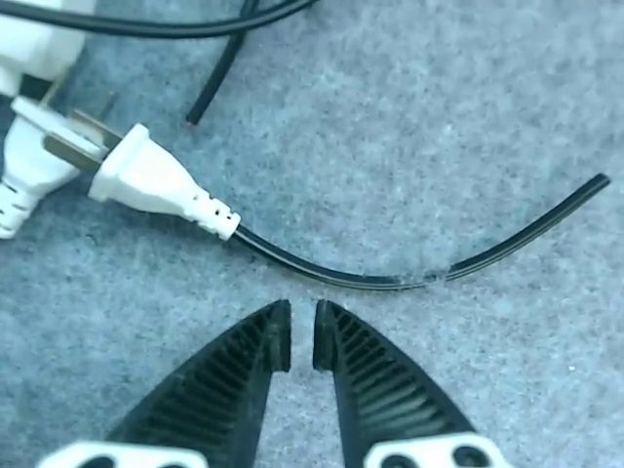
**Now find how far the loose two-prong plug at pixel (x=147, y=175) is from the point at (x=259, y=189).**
3.3 centimetres

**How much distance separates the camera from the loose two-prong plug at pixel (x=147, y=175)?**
11.4 centimetres

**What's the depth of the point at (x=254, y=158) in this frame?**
13.3 centimetres

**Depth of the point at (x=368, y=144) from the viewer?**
13.4 centimetres

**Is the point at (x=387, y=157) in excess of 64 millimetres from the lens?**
yes

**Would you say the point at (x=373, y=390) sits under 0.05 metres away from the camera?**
no

